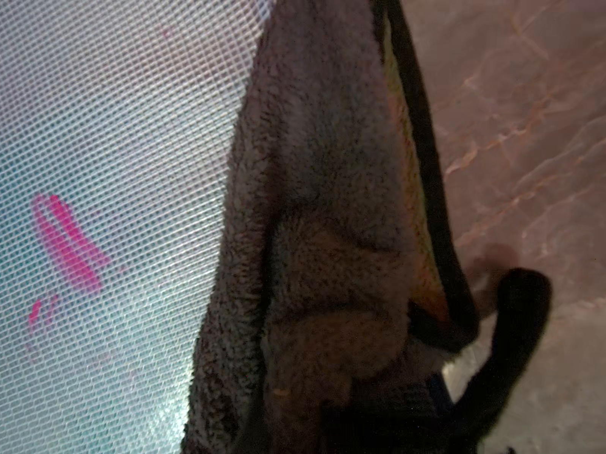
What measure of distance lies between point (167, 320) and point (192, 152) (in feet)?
0.22

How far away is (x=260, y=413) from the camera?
6.8 centimetres

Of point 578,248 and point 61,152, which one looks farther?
point 61,152

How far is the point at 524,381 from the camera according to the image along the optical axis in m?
0.09

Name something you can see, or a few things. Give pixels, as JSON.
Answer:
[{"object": "dark fleecy cloth", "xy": [314, 197]}]

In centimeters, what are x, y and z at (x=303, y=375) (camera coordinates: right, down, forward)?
(0.0, 3.8, 7.0)

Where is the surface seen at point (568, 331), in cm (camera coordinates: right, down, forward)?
(9.1, 3.3, 8.9)

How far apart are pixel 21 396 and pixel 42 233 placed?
0.07m

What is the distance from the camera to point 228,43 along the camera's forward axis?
0.319 ft

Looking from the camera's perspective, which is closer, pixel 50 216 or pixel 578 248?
pixel 578 248

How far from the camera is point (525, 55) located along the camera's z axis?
0.09 m

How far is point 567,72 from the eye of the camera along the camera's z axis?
8.6cm

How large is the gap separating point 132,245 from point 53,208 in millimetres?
42

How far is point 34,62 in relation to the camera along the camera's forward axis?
0.11 meters

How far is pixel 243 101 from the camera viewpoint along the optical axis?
0.315ft

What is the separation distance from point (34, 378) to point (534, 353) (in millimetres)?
208

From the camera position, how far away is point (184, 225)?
0.339 feet
